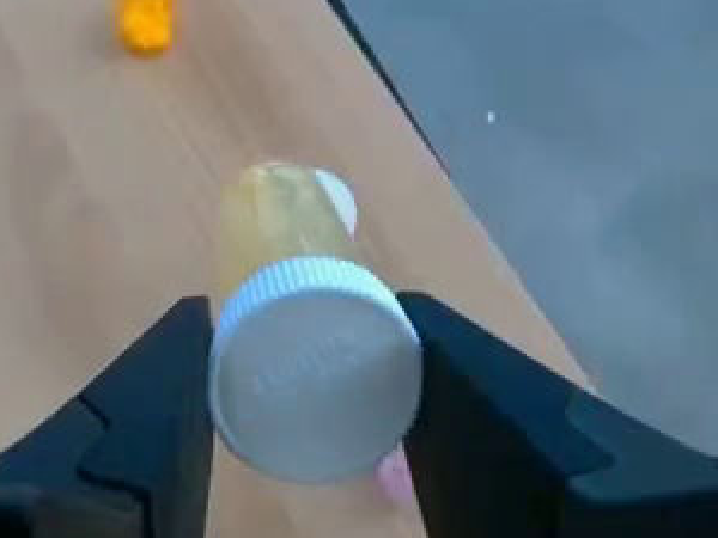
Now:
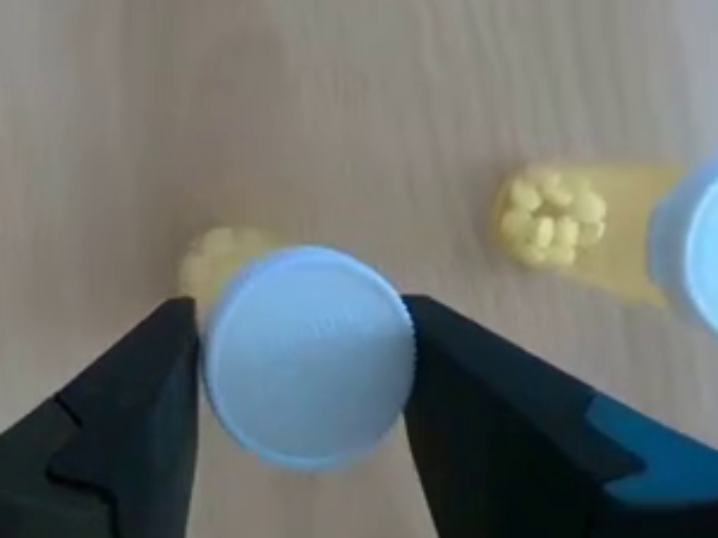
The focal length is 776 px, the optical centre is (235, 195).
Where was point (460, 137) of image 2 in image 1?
[220, 225]
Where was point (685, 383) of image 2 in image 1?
hidden
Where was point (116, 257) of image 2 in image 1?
[38, 345]
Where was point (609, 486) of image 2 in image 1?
on the gripper
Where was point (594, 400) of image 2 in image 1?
on the gripper
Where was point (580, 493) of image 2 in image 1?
on the gripper
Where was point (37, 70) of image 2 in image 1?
out of view
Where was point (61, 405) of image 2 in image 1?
on the gripper
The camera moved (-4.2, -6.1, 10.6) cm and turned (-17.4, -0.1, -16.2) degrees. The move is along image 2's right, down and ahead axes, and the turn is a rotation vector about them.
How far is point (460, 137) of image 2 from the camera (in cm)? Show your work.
Match in image 1: (220, 225)
Lens distortion: small
Corrected for the turn = (220, 225) rotated by (17.4, 0.1, 16.2) degrees = (247, -18)
Shift in x = 247 - 460 = -213 px
Pixels from centre = 247 - 235 = 12 px
Depth = (focal length * move right - pixels from centre * move ahead) / shift = (776 * (-4.2) - 12 * 10.6) / (-213) = (-3259.2 - 127.2) / (-213) = -3386.4 / (-213) = 15.9 cm
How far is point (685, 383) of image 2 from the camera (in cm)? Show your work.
Match in image 1: hidden, so can't triangulate
Depth: about 17.1 cm
